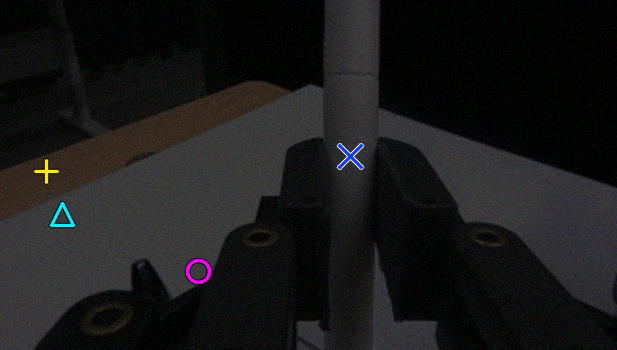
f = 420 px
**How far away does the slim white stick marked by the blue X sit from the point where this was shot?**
Close to 9.6 cm.

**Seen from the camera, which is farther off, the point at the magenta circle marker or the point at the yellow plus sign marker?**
The more distant is the point at the yellow plus sign marker.

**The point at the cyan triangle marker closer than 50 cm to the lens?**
Yes

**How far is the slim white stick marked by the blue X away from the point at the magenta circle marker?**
20.8 cm or so.

